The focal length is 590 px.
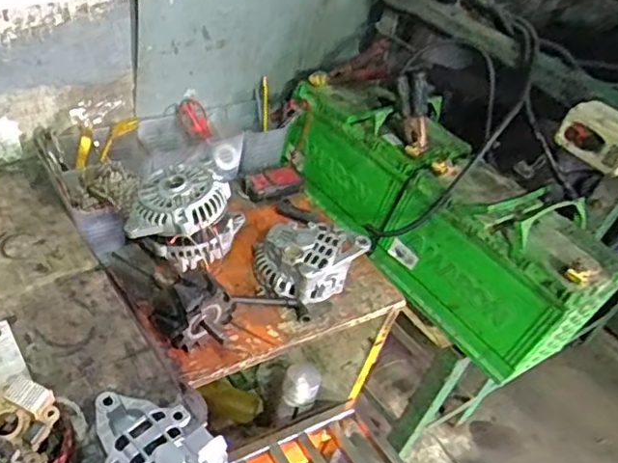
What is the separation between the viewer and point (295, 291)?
881mm

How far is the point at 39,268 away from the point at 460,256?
24.72 inches

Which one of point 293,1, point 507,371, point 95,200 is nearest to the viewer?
point 95,200

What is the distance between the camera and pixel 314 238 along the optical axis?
36.06 inches

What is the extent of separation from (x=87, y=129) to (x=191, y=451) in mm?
639

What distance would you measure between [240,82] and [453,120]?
1.477 ft

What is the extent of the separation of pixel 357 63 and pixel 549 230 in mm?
447

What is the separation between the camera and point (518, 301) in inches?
36.05

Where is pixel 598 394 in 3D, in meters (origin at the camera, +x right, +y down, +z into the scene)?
(0.673, 0.394, 1.552)

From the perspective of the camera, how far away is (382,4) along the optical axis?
3.911 ft

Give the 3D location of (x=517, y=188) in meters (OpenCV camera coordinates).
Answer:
(0.324, -0.067, 1.030)

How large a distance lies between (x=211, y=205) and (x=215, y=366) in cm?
22.3

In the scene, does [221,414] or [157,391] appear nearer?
[157,391]

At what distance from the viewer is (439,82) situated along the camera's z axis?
4.151 ft

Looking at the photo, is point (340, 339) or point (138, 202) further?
point (340, 339)

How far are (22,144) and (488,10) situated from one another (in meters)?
0.808

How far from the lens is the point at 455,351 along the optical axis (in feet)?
3.352

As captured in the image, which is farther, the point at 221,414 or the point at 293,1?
the point at 221,414

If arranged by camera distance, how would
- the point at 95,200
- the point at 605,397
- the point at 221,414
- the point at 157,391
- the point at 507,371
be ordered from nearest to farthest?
1. the point at 157,391
2. the point at 95,200
3. the point at 507,371
4. the point at 221,414
5. the point at 605,397

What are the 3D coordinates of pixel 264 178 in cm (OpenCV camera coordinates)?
(-8.4, -9.4, 106.6)

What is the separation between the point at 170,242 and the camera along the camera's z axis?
810 mm

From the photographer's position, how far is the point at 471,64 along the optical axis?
1.170 m

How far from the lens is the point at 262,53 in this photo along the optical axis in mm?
1097
